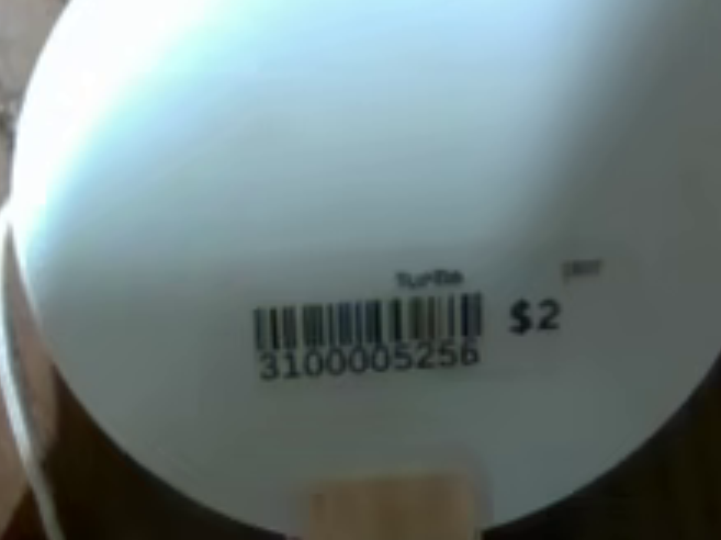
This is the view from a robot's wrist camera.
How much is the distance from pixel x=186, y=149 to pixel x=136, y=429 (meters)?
Approximately 0.021 m.
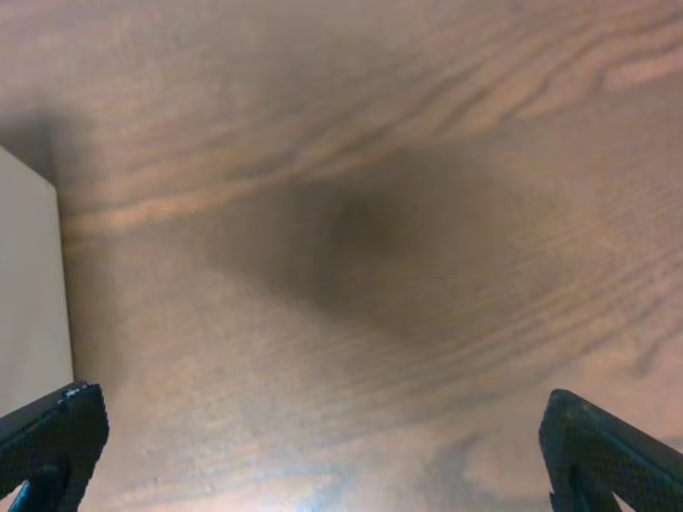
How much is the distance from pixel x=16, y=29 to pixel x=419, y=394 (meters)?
Approximately 0.411 m.
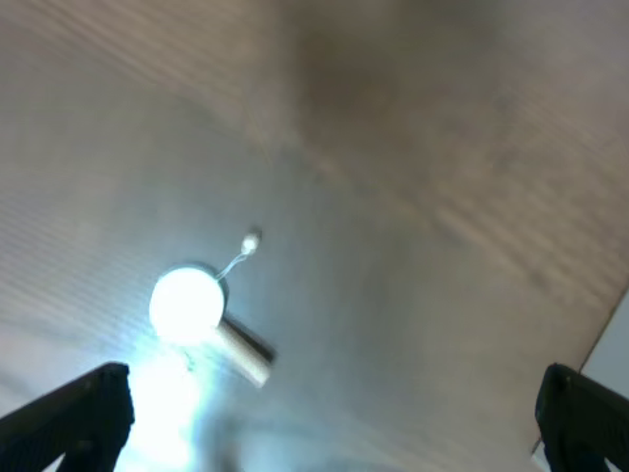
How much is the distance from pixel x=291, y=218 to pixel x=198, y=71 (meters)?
Approximately 0.122 m.
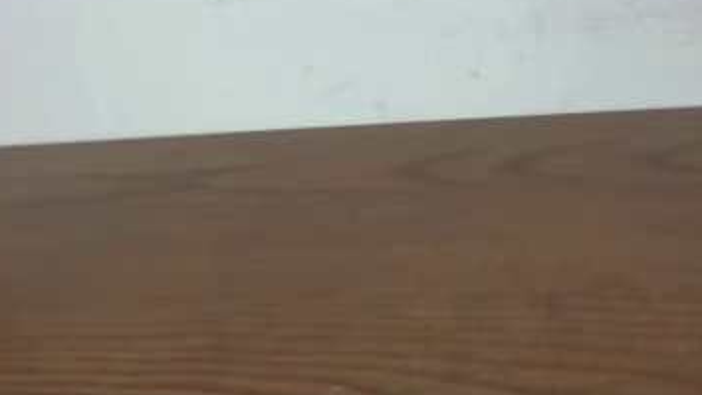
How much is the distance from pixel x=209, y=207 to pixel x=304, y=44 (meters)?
Approximately 0.179 m.
